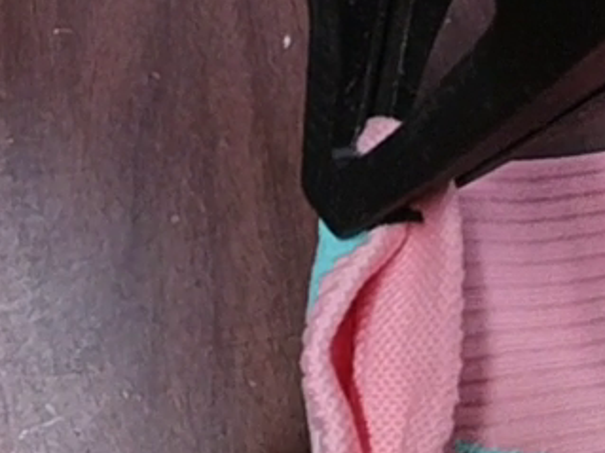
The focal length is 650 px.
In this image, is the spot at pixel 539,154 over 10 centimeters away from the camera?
Yes
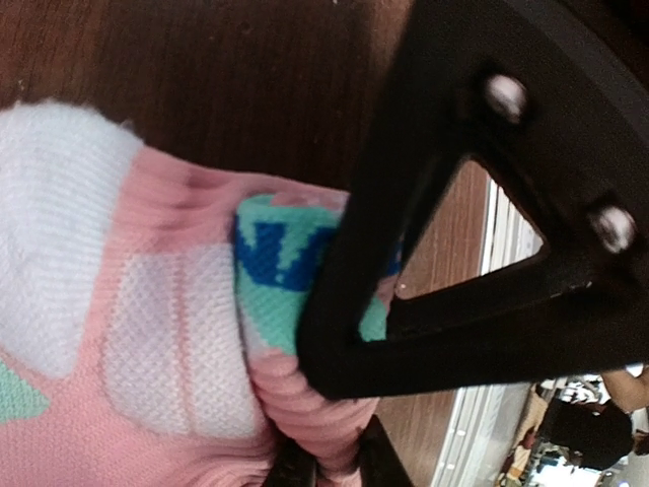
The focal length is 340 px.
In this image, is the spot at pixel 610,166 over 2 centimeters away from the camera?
Yes
